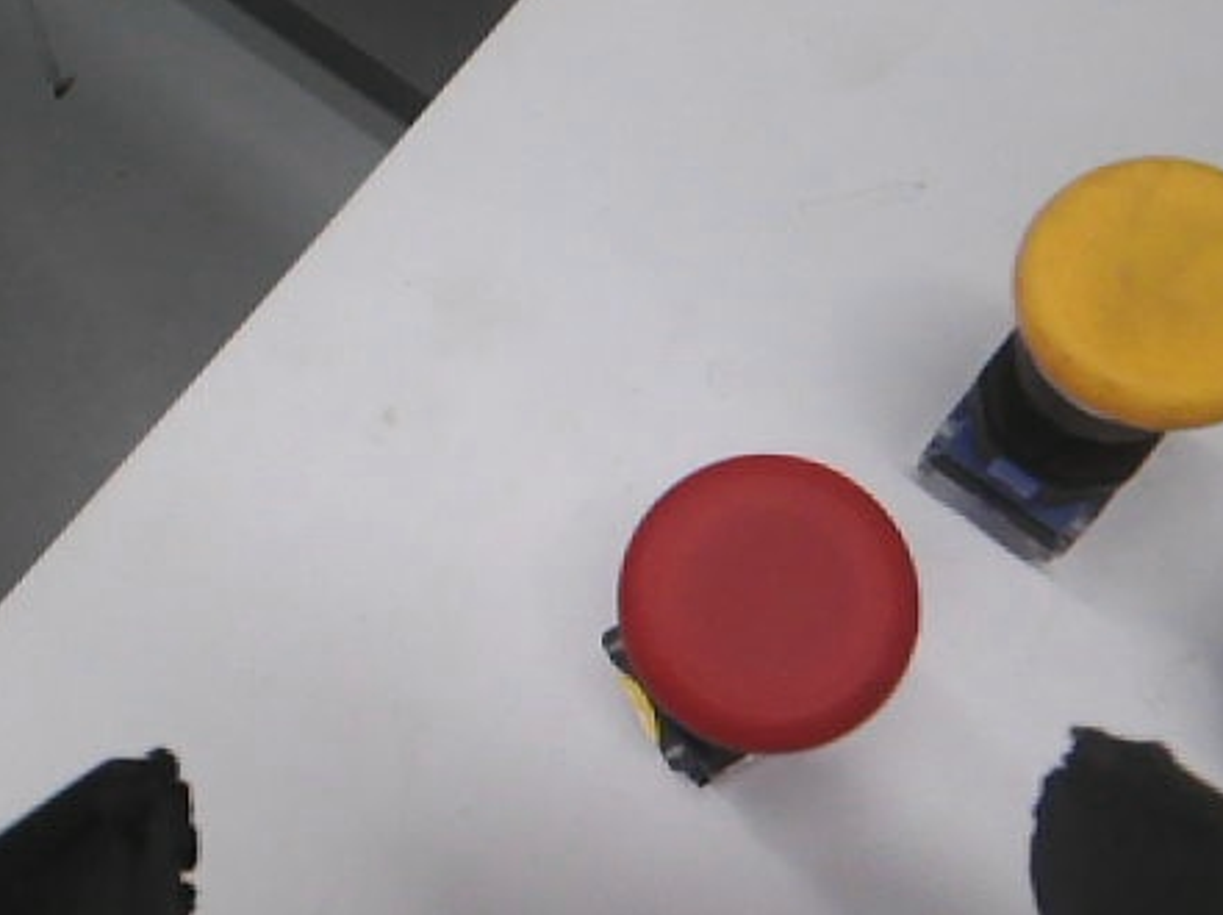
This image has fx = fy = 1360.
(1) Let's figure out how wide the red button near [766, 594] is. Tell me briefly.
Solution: The red button near [766, 594]: about 38 millimeters.
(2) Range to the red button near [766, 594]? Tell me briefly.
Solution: 173 millimeters from the camera.
